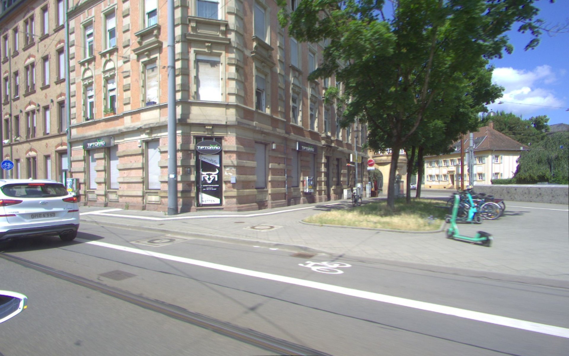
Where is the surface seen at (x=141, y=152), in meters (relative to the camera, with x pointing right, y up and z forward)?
(-7.15, 1.46, 14.55)

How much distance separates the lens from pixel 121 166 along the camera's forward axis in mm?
15699

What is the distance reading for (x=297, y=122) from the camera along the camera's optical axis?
19.7 meters

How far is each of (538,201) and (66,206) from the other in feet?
90.0

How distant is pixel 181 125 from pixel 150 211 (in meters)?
4.29

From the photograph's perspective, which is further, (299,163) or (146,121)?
(299,163)

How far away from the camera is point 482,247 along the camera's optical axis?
677cm

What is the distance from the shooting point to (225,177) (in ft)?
44.4

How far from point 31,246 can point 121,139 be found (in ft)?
31.4

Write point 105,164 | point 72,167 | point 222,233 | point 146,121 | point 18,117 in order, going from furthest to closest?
point 18,117 → point 72,167 → point 105,164 → point 146,121 → point 222,233

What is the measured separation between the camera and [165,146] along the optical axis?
13.6 meters

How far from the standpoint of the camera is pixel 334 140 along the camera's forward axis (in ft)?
79.0

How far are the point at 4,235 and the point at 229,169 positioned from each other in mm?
8333

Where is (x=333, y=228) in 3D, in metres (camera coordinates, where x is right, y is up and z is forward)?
(1.58, -1.42, 9.48)

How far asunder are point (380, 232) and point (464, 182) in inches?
2443

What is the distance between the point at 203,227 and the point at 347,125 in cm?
761

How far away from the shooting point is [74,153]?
1852 centimetres

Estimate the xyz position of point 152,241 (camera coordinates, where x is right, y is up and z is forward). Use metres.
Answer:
(-3.69, -1.56, 8.11)

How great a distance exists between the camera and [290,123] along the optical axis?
60.3ft

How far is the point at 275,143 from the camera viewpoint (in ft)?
54.3

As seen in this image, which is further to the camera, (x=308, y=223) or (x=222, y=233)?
(x=308, y=223)

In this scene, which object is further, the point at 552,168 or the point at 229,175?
the point at 552,168

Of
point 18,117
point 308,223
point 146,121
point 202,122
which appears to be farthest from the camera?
point 18,117
